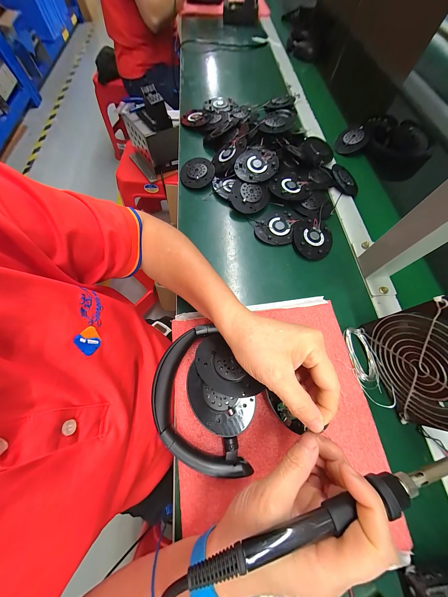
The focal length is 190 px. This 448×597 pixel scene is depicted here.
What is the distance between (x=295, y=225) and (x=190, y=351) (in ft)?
0.891

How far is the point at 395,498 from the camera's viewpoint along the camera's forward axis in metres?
0.131

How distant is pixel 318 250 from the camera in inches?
12.69

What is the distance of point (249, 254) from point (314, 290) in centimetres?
11.8

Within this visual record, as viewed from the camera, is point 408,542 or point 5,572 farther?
point 408,542

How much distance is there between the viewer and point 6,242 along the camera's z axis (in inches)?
5.71

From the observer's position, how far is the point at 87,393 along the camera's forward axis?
185 millimetres

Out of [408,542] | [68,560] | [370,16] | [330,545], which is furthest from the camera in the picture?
[370,16]

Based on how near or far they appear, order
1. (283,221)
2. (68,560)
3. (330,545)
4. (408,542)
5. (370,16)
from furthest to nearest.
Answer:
(370,16)
(283,221)
(408,542)
(68,560)
(330,545)

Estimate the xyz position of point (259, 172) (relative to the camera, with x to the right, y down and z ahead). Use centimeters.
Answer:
(6.6, -22.9, 35.2)

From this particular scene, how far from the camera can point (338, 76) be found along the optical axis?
90.0 cm

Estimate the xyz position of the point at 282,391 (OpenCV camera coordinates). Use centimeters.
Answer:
(4.6, 7.4, 15.2)

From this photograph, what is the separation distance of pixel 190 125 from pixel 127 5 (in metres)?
0.595

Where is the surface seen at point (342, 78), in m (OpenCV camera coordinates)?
(0.563, -1.043, 0.914)

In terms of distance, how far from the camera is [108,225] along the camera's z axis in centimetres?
21.0

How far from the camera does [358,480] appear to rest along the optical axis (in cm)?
12.6

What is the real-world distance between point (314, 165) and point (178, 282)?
0.369 metres

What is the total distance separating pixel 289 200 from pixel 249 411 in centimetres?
34.7

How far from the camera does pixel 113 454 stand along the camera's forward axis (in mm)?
206

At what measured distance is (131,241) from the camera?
0.230 m

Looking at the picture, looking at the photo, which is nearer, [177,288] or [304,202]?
[177,288]

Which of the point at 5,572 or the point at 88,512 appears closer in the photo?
the point at 5,572

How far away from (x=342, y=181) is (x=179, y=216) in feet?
1.057
